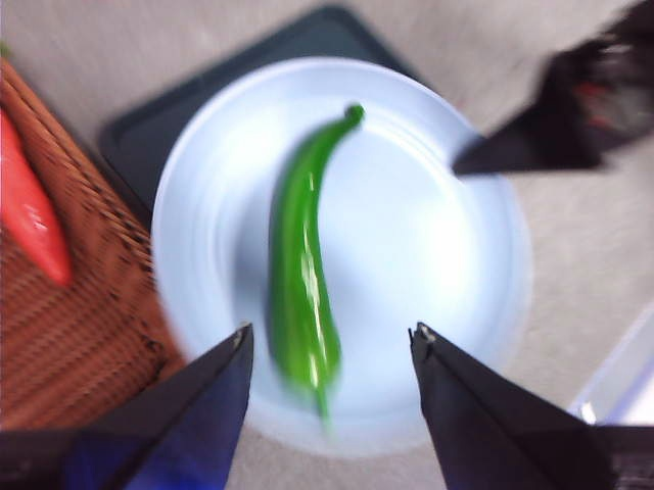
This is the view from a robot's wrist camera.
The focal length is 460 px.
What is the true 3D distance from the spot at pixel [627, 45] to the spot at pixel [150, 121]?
about 13.0 inches

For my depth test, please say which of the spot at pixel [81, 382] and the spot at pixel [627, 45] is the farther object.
the spot at pixel [81, 382]

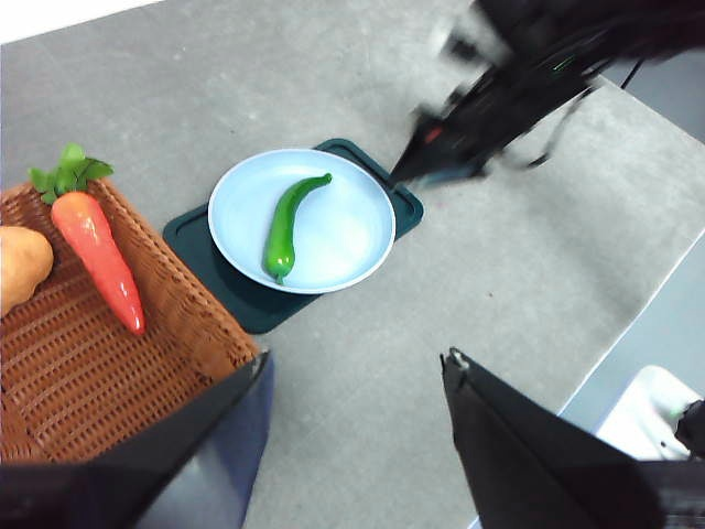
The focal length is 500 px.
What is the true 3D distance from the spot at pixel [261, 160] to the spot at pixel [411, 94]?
about 11.0 inches

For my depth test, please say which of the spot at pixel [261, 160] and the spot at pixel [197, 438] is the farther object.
the spot at pixel [261, 160]

